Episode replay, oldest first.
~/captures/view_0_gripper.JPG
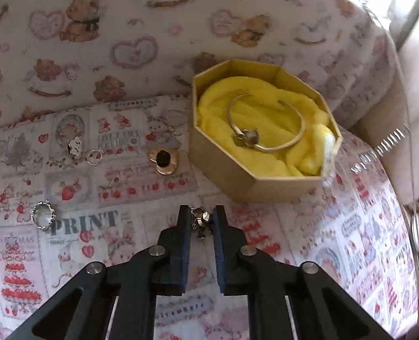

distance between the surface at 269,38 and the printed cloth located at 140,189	165 mm
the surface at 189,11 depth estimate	109 mm
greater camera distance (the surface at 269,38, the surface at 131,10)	the surface at 269,38
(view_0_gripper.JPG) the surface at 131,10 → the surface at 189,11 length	40 mm
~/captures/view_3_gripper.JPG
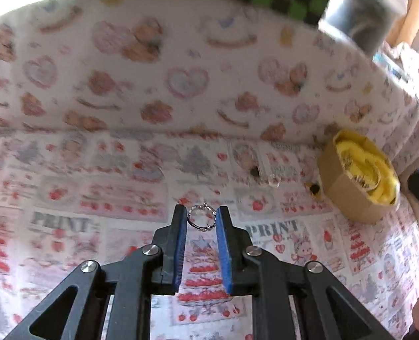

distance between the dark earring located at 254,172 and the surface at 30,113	241 mm
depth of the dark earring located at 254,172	200 mm
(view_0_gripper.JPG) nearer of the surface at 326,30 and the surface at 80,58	the surface at 80,58
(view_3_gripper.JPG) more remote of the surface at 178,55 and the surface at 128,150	the surface at 128,150
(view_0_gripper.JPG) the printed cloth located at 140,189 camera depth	134 mm
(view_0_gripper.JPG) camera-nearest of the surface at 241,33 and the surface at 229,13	the surface at 229,13
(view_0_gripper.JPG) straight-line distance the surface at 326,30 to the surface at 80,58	216 mm
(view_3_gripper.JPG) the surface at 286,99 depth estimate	184 mm
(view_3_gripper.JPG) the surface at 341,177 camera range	185 mm
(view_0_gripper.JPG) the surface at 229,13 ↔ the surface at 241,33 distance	23 mm
